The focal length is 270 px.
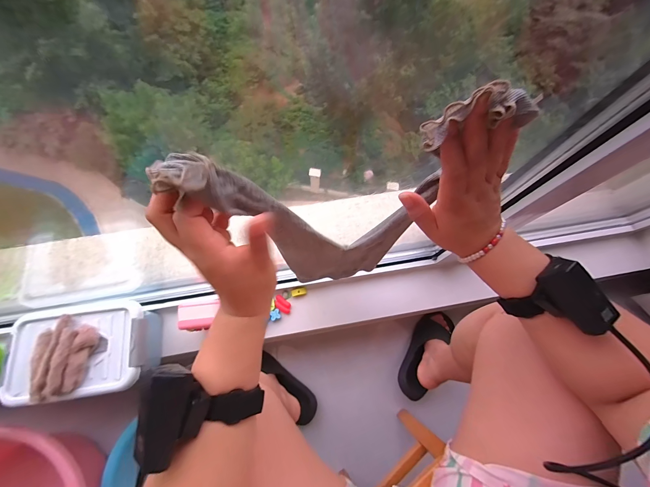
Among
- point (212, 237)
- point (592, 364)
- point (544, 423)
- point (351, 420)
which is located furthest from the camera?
point (351, 420)

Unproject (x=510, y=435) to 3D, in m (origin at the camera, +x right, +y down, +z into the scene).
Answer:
(0.245, 0.254, 0.361)

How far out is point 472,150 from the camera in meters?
0.23

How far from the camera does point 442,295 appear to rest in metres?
0.65

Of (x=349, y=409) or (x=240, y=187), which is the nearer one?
(x=240, y=187)

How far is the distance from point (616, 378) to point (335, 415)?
0.86 metres

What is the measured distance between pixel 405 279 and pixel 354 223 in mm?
238

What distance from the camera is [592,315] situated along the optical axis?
0.827 feet

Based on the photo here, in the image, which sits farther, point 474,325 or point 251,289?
point 474,325

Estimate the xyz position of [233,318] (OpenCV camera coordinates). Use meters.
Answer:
(-0.086, 0.071, 0.256)

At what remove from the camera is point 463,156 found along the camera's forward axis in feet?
0.78

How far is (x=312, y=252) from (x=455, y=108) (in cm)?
29.8

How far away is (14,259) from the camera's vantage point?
0.59 meters

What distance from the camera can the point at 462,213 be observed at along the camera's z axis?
27.2cm

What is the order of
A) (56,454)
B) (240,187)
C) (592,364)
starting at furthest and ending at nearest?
(56,454) > (592,364) > (240,187)

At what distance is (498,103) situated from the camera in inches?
7.90

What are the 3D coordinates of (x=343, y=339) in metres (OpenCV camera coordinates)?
(0.082, 0.419, 1.191)

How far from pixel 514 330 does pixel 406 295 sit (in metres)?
0.30

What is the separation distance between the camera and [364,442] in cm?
87.1

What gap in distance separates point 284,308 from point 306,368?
55.6 centimetres

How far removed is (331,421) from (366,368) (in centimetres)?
22.1

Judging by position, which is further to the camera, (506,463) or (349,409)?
(349,409)

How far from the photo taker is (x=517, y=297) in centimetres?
30.1
